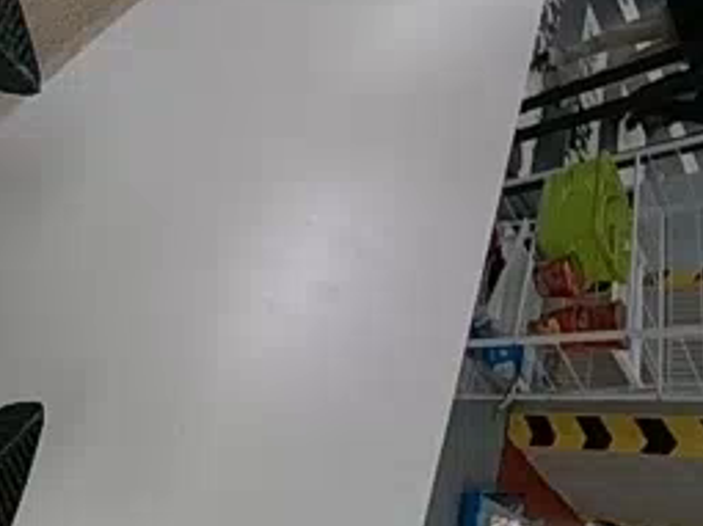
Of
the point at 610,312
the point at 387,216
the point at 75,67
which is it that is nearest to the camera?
the point at 75,67

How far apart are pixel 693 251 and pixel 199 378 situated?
2457 millimetres

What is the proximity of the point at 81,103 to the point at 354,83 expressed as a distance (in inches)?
9.23

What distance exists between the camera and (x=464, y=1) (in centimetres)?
64.8

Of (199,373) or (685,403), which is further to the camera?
(685,403)

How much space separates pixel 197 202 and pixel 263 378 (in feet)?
0.350

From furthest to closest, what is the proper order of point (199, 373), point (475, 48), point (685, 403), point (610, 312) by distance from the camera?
point (685, 403) → point (610, 312) → point (475, 48) → point (199, 373)

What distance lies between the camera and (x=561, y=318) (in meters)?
1.717

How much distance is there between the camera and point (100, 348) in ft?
0.864

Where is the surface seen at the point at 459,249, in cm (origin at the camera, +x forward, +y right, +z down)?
(54.8, 9.4, -1.3)

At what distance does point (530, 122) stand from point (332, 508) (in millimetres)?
3008

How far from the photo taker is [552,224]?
6.076 ft

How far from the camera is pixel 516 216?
2.545m

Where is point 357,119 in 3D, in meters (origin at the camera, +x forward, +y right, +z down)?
(0.454, 0.003, -0.109)

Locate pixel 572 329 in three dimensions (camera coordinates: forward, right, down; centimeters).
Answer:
(169.8, 58.8, 17.7)

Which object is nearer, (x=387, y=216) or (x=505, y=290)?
(x=387, y=216)

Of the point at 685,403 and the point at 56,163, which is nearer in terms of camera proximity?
the point at 56,163

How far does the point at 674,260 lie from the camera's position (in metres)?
2.410

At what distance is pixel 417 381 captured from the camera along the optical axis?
46.3 cm

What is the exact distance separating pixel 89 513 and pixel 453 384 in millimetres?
321

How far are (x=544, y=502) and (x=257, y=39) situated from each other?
8.435 feet

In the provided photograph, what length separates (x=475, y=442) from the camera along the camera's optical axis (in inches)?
85.32

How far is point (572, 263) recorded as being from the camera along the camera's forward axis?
1.769 meters
